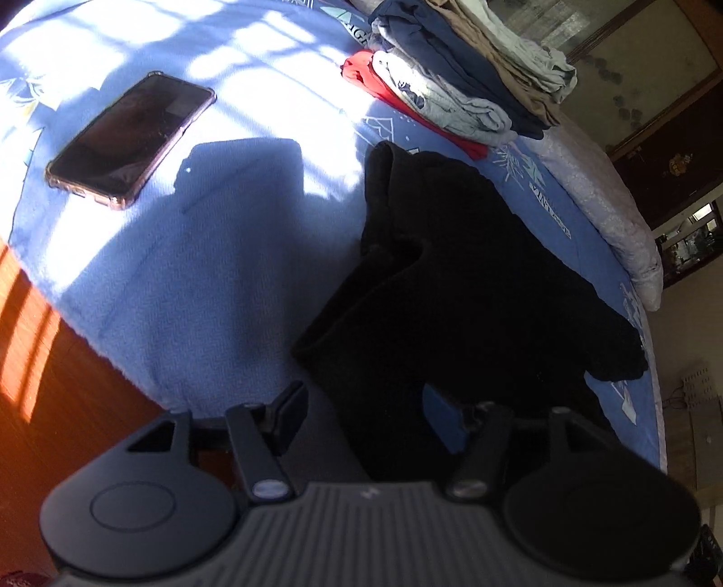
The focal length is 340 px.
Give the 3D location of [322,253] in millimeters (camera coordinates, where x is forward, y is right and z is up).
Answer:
(237, -33, 41)

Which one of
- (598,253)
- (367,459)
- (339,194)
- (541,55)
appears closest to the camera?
(367,459)

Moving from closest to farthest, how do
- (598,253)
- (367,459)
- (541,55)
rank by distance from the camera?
(367,459) < (541,55) < (598,253)

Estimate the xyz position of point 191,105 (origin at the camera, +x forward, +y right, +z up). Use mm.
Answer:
(212, -148, 170)

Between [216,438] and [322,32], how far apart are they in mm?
637

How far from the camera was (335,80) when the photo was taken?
0.372m

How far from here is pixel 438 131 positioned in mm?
455

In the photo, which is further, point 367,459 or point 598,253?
point 598,253

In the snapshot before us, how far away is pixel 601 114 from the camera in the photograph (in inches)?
60.37

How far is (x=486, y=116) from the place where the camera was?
1.360 ft

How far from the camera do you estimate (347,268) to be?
244 mm

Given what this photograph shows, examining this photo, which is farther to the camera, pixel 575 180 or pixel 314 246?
pixel 575 180

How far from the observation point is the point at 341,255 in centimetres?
24.5

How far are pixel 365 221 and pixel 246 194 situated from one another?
4.07 inches

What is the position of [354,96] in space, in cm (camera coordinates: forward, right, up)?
(37.5, -2.1, 27.9)

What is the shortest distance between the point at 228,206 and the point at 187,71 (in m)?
0.192

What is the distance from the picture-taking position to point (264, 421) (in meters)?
0.096

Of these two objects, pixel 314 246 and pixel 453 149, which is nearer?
pixel 314 246

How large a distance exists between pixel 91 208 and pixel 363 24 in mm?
698

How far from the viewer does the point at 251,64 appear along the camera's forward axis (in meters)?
0.292

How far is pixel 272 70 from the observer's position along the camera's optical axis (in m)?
0.308

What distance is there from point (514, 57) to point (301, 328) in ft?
1.447

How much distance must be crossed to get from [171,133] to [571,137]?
1.243 metres
